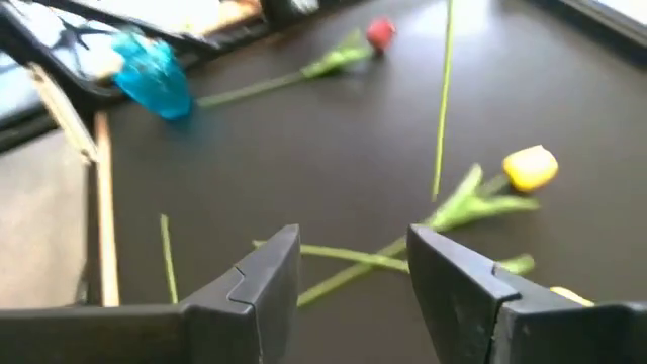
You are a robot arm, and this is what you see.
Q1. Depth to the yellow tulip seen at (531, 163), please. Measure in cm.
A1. It's 33.9 centimetres away.

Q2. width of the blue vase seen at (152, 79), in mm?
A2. I'd say 87 millimetres.

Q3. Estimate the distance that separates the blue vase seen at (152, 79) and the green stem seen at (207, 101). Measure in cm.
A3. My estimate is 9.1 centimetres.

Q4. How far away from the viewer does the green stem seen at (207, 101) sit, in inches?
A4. Roughly 20.7 inches.

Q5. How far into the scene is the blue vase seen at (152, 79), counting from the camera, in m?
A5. It's 0.451 metres away.

